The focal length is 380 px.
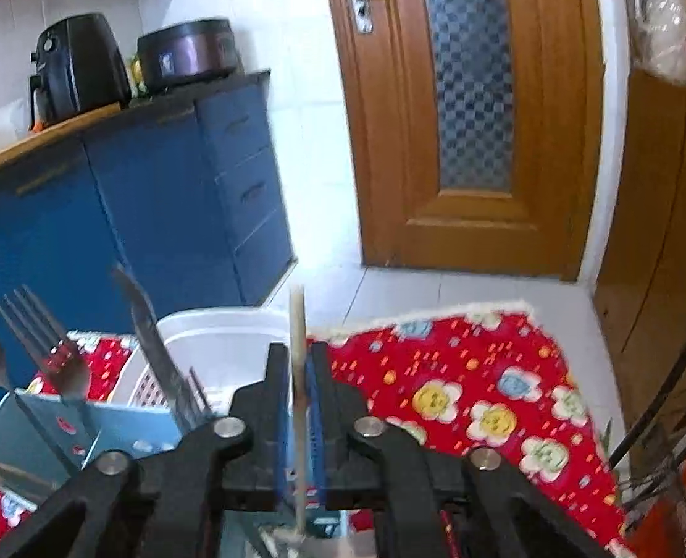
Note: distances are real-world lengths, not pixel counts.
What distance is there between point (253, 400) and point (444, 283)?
52.61 inches

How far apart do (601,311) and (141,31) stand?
6.605 feet

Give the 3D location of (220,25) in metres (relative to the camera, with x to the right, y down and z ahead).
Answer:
(-0.348, -0.762, 0.908)

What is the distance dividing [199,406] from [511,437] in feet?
0.772

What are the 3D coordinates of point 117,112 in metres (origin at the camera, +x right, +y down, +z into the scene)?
(-0.451, -0.339, 0.615)

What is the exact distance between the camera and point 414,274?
1.438 meters

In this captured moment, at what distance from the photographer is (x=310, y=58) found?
3.614ft

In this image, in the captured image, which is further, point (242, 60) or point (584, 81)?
point (242, 60)

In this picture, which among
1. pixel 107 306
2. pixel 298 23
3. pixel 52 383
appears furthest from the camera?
pixel 298 23

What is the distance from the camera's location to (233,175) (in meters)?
1.089

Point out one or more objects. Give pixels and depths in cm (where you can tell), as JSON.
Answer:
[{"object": "holder", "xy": [120, 422], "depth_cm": 15.5}, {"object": "chopstick", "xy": [297, 322]}]

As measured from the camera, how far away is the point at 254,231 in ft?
4.106

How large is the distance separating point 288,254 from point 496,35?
1.133 m

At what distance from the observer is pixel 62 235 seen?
1.809 ft

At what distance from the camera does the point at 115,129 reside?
0.633 m

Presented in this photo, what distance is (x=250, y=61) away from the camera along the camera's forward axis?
1.148m

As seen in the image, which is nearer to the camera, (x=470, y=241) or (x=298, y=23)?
(x=298, y=23)

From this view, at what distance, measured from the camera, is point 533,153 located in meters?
1.071
